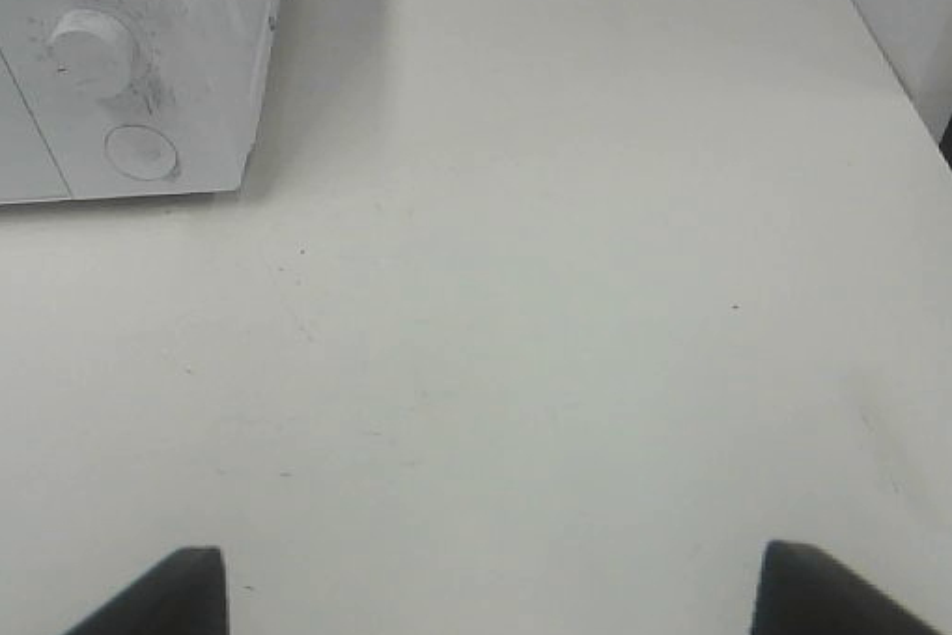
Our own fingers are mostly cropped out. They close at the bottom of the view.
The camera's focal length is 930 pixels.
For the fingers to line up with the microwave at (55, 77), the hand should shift 20.3 cm left.
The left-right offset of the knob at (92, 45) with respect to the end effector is 17.2 cm left.
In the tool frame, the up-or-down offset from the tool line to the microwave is 4.2 cm up.
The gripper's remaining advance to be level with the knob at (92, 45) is 35.2 cm.
